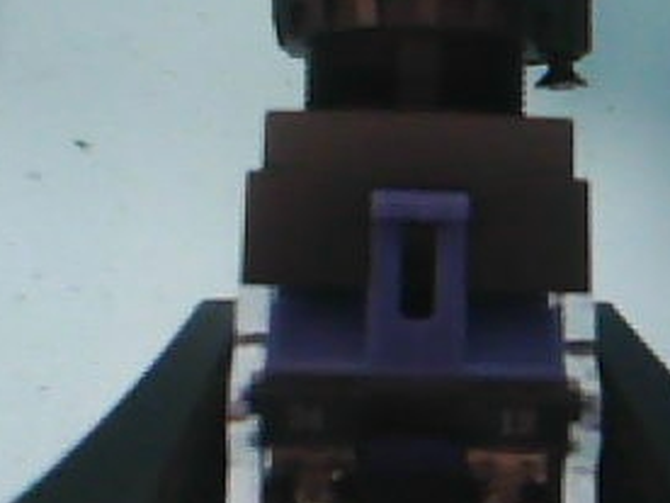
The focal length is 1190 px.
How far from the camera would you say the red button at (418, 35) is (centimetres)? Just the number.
10.6
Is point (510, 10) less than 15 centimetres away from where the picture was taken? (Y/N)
Y.
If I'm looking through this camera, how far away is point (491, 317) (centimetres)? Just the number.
10.2
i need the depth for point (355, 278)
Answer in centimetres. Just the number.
10.1
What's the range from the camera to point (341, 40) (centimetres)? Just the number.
10.8
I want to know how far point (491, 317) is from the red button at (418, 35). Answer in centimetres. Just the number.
2.6
